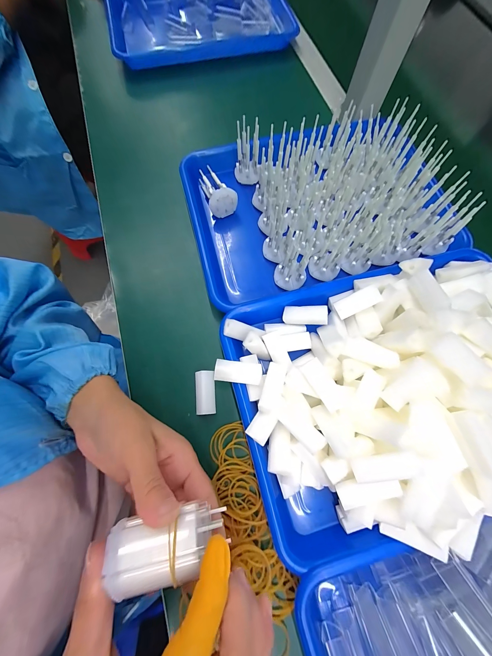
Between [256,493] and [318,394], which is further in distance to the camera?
[256,493]

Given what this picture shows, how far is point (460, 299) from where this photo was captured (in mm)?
227

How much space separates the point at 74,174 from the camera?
0.716 meters

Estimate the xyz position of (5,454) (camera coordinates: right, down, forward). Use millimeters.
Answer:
(-163, 86, 164)

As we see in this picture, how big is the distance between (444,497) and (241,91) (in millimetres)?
701

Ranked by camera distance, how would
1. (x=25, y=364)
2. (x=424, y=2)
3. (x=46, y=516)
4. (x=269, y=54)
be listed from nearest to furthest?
1. (x=46, y=516)
2. (x=25, y=364)
3. (x=424, y=2)
4. (x=269, y=54)

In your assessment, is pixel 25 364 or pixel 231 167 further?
pixel 231 167

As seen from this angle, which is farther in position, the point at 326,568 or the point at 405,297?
the point at 405,297

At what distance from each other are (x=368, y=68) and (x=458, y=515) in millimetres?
497

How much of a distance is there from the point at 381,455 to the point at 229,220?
0.317m

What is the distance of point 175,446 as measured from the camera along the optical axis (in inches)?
7.82

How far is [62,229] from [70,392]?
37.69 inches

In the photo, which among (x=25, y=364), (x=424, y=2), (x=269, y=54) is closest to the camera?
(x=25, y=364)

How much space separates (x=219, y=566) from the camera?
13.5 cm

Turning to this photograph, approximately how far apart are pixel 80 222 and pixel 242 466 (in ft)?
3.295

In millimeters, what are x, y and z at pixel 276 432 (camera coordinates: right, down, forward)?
(28, 97, 226)

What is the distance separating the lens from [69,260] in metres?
1.159

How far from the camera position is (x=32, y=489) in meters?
0.177

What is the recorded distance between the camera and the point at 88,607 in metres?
0.136

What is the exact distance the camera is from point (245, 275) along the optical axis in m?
0.312

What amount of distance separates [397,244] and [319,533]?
12.50 inches

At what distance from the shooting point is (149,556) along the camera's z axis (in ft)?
0.473

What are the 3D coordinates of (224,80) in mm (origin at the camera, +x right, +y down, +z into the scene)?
(-42, -480, 469)
